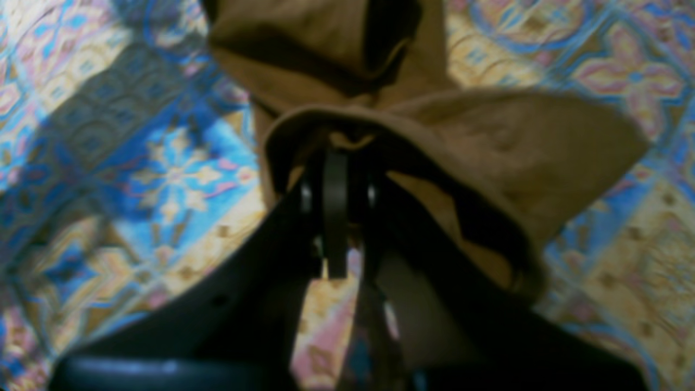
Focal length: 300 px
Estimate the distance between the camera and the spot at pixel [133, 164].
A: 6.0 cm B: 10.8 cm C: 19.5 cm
C
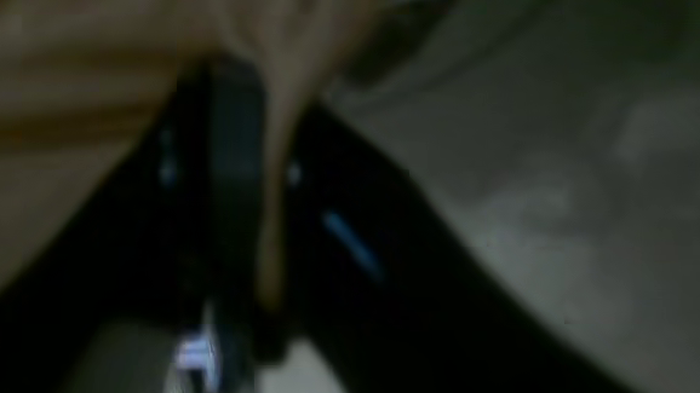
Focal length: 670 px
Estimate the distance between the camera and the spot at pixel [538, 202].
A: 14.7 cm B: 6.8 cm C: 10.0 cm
A
